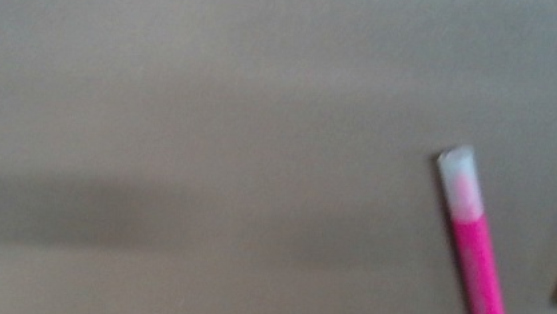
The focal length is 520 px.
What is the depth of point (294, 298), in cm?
29.1
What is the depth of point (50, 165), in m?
0.246
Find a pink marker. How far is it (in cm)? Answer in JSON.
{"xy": [474, 249], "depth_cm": 27.0}
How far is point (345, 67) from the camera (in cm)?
23.0
